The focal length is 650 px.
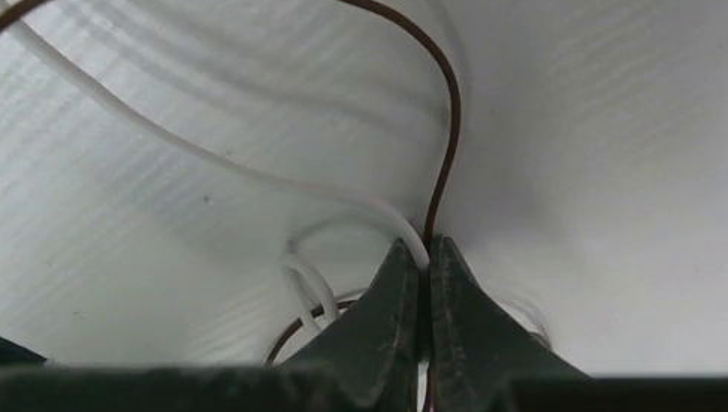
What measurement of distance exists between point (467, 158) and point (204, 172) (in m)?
0.06

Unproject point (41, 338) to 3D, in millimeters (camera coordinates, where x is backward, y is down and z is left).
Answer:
(-178, 34, 84)

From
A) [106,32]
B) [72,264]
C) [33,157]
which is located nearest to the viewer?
[106,32]

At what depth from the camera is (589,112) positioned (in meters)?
0.12

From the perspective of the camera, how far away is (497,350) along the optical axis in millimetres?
81

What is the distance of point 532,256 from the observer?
0.502 ft

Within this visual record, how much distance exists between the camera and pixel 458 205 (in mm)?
142

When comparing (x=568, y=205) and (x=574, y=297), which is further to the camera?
(x=574, y=297)

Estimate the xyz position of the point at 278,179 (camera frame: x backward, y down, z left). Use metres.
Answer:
(-0.138, -0.006, 0.018)

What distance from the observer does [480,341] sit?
84 millimetres

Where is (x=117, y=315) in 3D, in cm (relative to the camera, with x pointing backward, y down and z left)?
(-17.1, 2.8, 6.3)

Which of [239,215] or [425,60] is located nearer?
[425,60]

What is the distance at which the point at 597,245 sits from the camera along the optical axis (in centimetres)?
15.0

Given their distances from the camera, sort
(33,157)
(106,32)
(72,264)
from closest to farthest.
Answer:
(106,32) < (33,157) < (72,264)

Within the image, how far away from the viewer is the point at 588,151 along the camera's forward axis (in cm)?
13.0

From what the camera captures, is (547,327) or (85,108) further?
(547,327)

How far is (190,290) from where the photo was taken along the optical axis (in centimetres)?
16.3

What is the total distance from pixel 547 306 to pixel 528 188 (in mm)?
44

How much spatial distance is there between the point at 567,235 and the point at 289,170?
2.60 inches

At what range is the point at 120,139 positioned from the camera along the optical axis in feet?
0.43

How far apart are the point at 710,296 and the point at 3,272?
17.7 cm

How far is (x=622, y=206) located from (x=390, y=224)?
5.3 cm
